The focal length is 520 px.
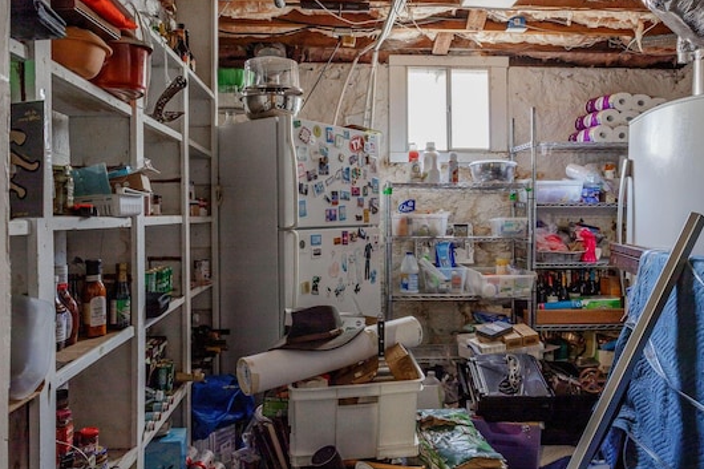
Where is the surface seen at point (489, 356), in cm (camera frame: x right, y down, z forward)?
(82, 72, 306)

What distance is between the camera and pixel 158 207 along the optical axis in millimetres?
2160

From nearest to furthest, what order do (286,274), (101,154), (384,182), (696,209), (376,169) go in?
(101,154) → (696,209) → (286,274) → (376,169) → (384,182)

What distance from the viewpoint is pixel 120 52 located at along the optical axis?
56.7 inches

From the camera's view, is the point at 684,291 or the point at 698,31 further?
the point at 698,31

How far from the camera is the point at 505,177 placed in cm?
362

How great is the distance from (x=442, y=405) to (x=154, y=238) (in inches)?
71.5

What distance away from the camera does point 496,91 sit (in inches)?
156

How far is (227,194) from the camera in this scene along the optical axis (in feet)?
9.62

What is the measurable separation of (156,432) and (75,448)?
0.62 m

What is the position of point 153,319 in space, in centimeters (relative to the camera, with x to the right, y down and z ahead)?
(-70, 30, 187)

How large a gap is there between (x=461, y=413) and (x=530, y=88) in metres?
2.80

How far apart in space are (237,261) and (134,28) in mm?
1553

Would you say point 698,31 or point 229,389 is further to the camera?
point 229,389

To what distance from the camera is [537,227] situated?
385 centimetres

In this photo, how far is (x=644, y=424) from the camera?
2115 millimetres

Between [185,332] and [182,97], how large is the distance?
1078mm

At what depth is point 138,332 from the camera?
5.64ft

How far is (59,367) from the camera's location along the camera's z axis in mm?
1282

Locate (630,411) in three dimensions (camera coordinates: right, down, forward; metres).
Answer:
(1.22, 0.77, 2.24)

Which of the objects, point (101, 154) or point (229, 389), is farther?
point (229, 389)

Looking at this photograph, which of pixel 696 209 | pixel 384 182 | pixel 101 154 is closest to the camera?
pixel 101 154

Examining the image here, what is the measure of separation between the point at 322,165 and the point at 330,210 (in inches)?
10.3
